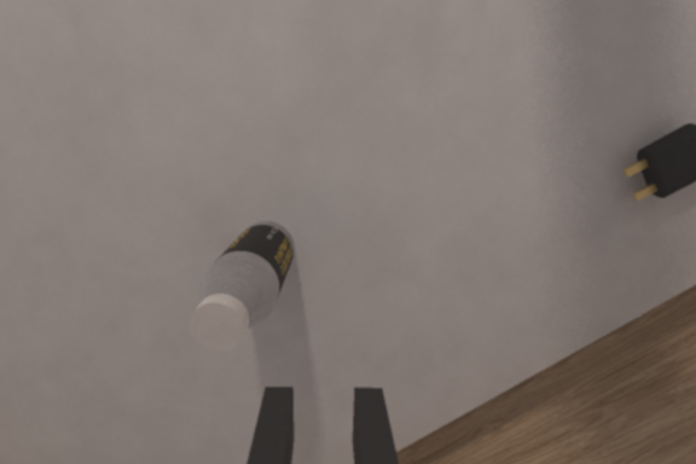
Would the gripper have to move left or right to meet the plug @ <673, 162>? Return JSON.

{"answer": "right"}

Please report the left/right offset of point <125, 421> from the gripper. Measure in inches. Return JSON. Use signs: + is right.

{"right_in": -8.6}

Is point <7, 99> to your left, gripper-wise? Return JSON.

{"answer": true}

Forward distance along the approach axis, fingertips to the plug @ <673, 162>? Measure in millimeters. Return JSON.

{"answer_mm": 228}

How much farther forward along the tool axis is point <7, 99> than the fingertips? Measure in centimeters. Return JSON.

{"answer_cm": 27.2}

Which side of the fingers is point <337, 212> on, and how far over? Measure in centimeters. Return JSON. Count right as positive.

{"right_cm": 1.1}

